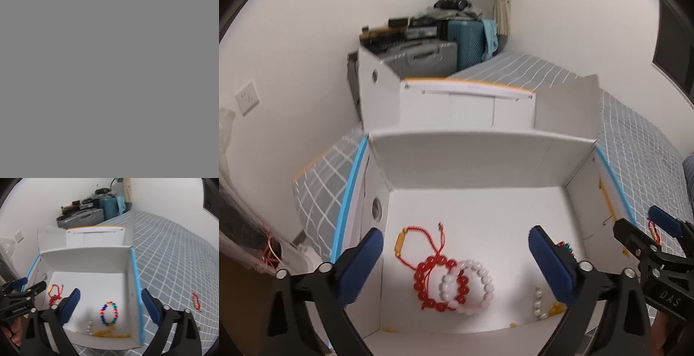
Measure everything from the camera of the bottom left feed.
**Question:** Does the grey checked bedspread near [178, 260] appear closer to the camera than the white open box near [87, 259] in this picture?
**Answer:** No

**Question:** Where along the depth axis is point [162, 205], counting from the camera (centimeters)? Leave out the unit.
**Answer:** 66.7

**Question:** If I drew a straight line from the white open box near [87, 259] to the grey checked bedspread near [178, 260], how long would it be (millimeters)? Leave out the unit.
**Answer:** 467

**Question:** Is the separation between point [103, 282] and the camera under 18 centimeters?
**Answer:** No

